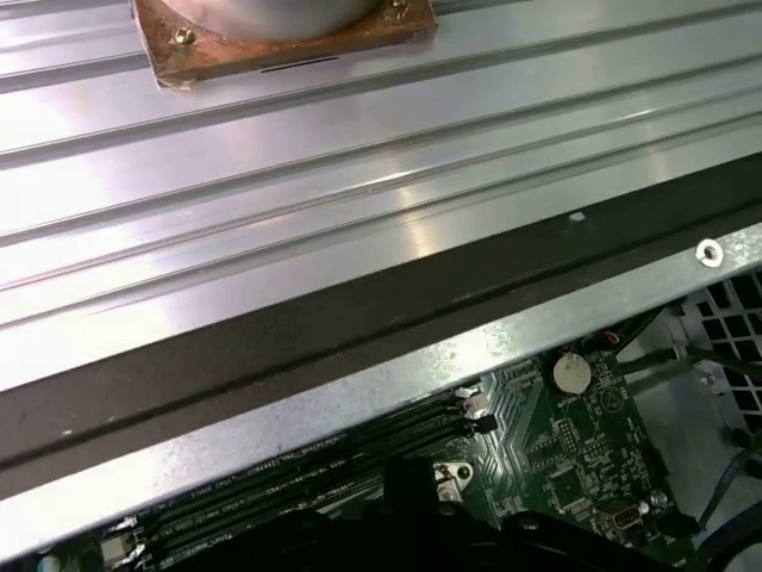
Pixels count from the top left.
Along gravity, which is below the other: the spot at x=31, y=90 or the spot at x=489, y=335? The spot at x=31, y=90
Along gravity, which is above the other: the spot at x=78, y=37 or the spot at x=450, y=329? The spot at x=450, y=329
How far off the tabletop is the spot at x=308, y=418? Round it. 17 cm
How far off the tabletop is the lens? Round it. 23 cm
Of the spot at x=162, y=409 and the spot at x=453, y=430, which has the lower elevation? The spot at x=453, y=430
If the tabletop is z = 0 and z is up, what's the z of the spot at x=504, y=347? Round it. 17 cm
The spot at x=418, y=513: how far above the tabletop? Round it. 12 cm
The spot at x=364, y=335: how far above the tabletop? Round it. 17 cm
